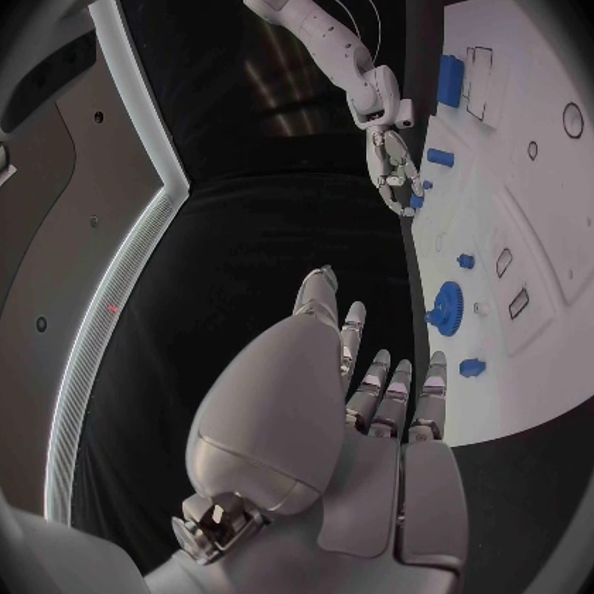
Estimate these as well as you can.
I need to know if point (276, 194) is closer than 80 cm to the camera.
nope
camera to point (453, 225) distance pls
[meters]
Depth: 0.197 m.
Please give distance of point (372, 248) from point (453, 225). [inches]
Just about 21.9 in.
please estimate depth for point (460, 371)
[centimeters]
The camera is 14.0 cm from point (460, 371).
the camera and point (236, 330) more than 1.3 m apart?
nope
